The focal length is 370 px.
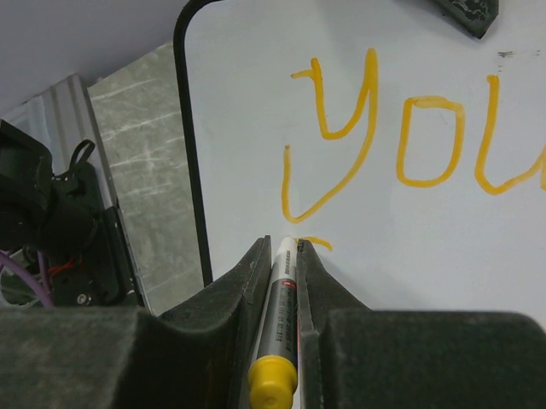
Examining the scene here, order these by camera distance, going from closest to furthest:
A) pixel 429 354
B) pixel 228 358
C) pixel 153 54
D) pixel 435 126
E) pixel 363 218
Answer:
pixel 429 354 < pixel 228 358 < pixel 435 126 < pixel 363 218 < pixel 153 54

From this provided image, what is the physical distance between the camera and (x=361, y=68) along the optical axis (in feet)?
0.554

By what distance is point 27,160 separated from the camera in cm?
33.5

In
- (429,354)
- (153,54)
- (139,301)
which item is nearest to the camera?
(429,354)

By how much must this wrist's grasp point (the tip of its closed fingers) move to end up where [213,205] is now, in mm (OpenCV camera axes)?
(-37, -17, 59)

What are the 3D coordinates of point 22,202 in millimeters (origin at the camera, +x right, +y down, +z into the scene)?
(-209, -2, 322)

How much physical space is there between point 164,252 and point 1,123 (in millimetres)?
180

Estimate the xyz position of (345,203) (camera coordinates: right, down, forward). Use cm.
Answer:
(3.7, -0.1, 18.8)

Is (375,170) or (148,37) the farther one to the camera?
(148,37)

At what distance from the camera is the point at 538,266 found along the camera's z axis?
0.555 feet

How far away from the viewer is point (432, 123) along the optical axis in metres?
0.167

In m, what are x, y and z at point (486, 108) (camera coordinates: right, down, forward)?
(0.097, -0.043, 0.160)

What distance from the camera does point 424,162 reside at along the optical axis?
0.565 ft

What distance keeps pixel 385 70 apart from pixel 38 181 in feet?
1.016

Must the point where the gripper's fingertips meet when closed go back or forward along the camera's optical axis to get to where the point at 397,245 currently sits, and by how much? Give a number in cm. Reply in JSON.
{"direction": "forward", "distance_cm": 3.7}

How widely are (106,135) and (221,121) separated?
375 mm

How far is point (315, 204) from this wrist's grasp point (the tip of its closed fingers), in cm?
5.0

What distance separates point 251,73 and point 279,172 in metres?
0.051

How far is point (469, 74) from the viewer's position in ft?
0.520

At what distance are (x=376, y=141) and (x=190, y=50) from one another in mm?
103

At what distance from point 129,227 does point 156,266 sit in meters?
0.066

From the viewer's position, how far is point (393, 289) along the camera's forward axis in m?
0.193

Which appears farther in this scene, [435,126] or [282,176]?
[282,176]

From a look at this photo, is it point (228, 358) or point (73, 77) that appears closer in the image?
point (228, 358)

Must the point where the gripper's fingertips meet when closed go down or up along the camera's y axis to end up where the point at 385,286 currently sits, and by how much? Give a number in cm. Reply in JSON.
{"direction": "down", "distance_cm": 2.6}

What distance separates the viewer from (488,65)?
15.6 centimetres

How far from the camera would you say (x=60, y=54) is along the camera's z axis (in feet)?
1.854
